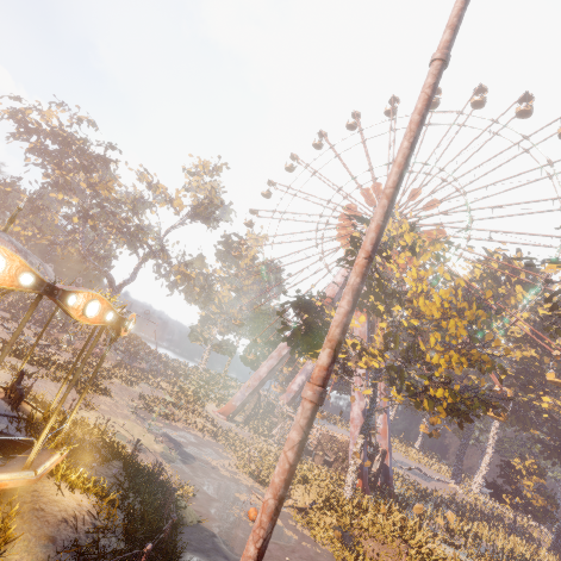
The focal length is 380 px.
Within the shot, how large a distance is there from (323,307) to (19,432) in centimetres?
1971

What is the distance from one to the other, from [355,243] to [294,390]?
25.5 m

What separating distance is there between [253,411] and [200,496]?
25.8 metres

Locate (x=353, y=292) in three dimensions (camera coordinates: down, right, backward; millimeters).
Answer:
(104, 666, -3630)

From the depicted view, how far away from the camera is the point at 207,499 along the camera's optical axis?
55.0ft

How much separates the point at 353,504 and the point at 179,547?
1405cm

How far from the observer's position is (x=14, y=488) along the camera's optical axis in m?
7.62

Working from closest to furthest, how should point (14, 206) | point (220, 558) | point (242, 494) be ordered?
point (220, 558)
point (242, 494)
point (14, 206)

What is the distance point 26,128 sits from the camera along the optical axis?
44.3 metres

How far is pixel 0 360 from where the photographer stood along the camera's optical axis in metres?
6.50

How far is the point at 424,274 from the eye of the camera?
25.3 meters

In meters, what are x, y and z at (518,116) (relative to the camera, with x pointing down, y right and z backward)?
(-18.94, 27.13, -44.95)

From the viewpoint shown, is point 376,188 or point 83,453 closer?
point 83,453

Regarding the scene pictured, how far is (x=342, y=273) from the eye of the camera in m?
43.0

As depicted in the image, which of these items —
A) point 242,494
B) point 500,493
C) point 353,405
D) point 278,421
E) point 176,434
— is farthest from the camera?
point 500,493

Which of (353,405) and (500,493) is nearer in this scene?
(353,405)

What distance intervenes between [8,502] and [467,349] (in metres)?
23.1

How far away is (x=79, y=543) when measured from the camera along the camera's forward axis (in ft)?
25.0

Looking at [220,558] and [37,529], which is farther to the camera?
[220,558]

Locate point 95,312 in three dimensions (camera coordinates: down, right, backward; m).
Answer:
(0.66, -3.88, -7.75)

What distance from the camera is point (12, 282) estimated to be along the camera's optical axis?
629cm

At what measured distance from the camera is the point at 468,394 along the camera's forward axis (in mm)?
22835

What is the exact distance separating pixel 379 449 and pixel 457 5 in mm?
39932
